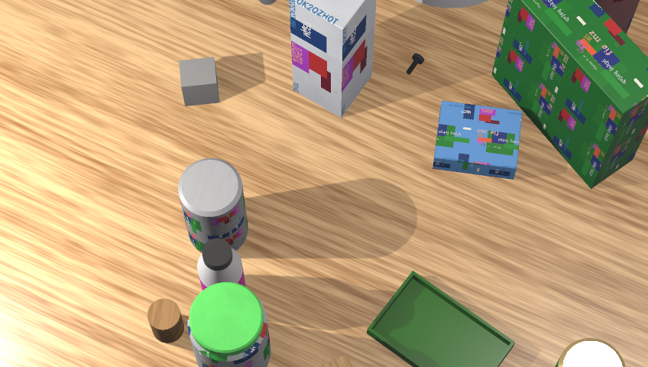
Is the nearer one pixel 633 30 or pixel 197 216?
pixel 197 216

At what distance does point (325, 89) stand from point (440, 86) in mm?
145

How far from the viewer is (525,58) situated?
4.907 ft

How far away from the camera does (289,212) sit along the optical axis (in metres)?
1.531

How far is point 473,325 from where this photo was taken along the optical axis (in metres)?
1.474

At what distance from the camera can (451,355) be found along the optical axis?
1461 millimetres

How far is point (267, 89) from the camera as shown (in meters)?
1.594

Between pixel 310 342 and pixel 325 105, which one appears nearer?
pixel 310 342

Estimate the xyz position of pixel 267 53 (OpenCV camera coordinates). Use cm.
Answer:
(-6.6, -15.2, 161.3)

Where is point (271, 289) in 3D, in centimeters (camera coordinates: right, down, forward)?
(-5.7, 11.5, 149.5)

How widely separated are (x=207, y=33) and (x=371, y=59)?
0.673 feet

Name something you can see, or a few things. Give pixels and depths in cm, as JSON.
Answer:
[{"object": "block", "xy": [199, 81], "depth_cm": 154.5}, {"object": "jar", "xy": [229, 327], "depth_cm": 135.0}]

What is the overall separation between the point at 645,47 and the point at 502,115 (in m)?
0.208

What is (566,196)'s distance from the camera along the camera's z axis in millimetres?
1538

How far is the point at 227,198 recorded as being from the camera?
1405mm

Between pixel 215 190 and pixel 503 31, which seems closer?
pixel 215 190

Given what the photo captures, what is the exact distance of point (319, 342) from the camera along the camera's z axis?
1.470 metres

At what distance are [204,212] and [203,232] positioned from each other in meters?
0.050
